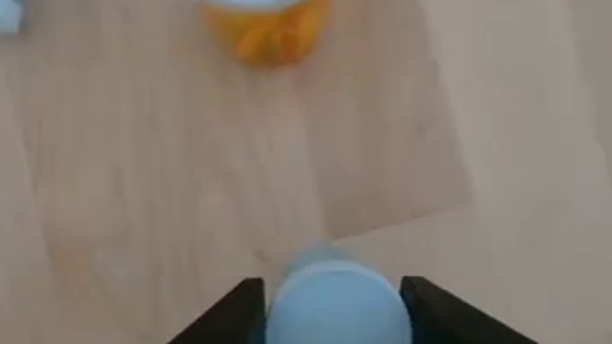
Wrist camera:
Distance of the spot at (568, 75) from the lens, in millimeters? Maybe 186 mm.
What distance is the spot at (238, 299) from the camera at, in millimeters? I'd say 92 mm.
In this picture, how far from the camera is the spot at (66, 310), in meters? Approximately 0.175 m.
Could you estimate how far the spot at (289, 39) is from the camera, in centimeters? 16.7 cm or so.
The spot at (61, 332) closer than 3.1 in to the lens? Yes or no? No
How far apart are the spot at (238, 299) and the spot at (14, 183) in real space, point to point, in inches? That's roughly 4.8 in.
